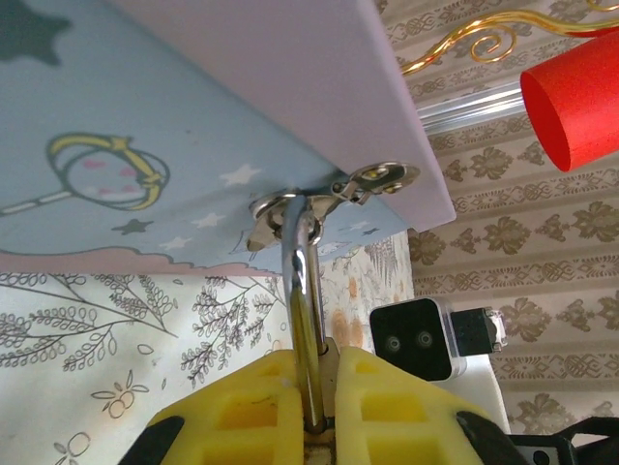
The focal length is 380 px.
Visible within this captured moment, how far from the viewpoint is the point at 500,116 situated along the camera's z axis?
70.4cm

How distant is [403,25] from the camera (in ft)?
1.866

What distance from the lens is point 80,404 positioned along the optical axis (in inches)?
3.98

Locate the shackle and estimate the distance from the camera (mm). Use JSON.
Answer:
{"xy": [302, 281], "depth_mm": 66}

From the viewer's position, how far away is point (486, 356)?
0.193m

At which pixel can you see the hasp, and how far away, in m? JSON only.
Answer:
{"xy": [334, 193], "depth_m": 0.082}

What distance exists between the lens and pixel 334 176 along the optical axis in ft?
0.256

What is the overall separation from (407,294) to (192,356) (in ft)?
1.538

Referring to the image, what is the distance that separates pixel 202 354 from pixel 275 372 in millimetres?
77

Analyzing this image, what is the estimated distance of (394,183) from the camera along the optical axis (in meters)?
0.084

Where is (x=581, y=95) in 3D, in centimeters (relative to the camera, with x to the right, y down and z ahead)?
(17.5, -9.0, 24.3)

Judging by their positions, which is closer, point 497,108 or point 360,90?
point 360,90

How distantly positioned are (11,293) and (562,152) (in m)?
0.318

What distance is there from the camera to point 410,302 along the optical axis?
199 millimetres

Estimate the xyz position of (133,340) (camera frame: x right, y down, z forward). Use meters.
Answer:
(-0.057, 0.034, 0.120)

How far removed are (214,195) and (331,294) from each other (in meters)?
0.219

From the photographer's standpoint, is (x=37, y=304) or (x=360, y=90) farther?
(x=37, y=304)

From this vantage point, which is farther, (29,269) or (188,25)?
(29,269)

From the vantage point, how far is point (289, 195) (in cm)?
7.9
